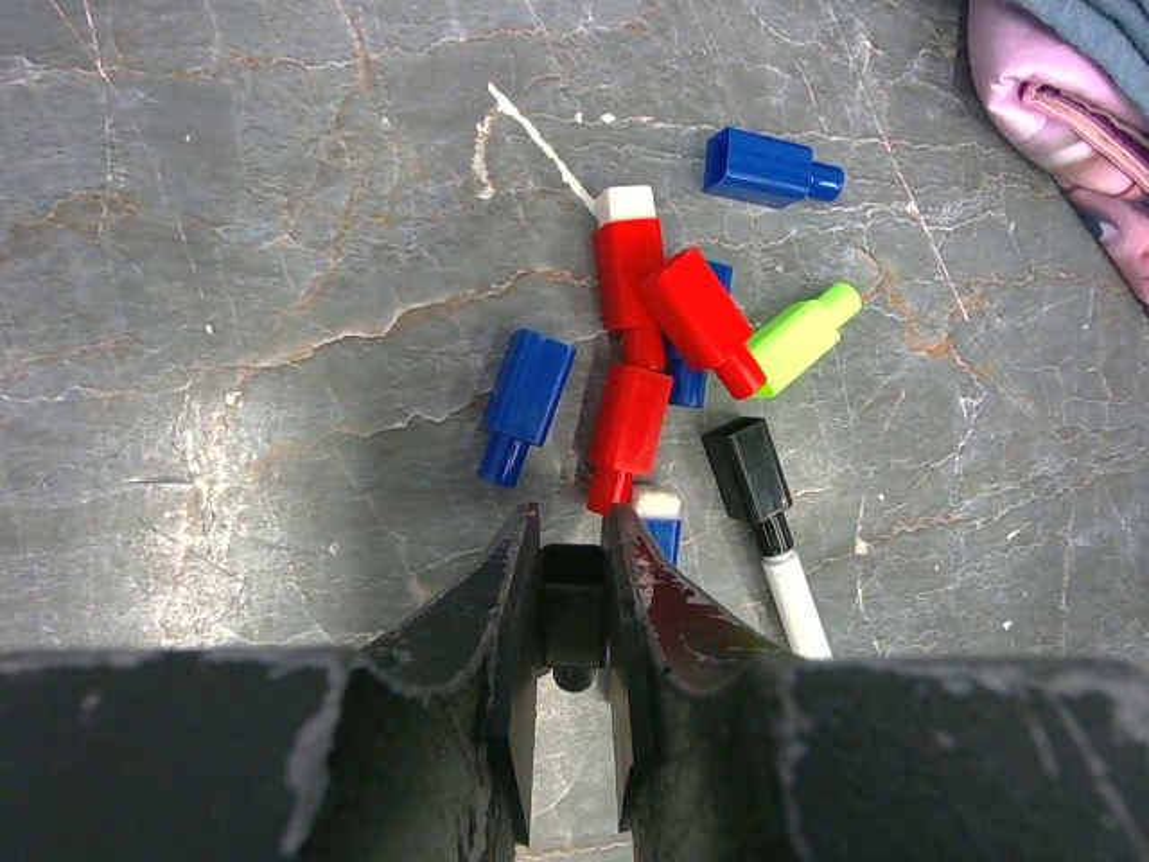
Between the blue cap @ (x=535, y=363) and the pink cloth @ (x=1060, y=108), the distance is 6.3 inches.
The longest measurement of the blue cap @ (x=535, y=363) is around 1.3 inches.
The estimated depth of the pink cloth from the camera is 7.3 inches.
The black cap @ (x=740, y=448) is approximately 0.6 inches in width.
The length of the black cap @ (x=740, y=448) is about 1.3 inches.
